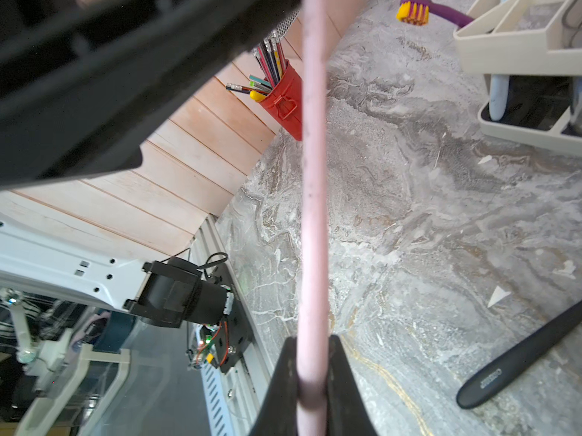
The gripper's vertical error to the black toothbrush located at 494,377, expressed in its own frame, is 98 mm down.
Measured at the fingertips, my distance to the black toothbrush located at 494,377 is 173 mm.
